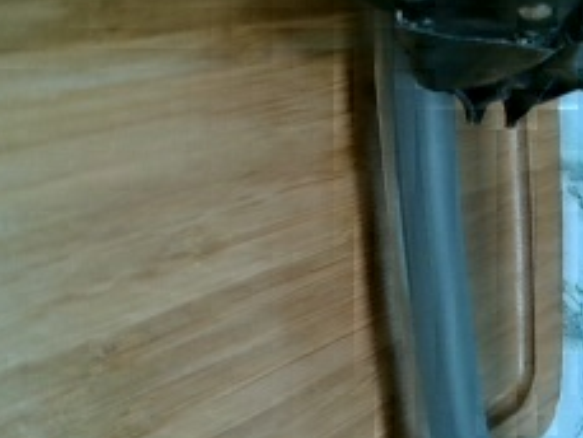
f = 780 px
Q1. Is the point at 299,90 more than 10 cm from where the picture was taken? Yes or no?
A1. yes

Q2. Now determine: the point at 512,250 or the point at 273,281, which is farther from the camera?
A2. The point at 512,250 is deeper.

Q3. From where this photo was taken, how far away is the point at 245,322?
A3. About 17 cm from the camera.

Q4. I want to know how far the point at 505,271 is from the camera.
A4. About 22 cm.

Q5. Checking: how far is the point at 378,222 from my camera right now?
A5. It's roughly 19 cm from the lens.

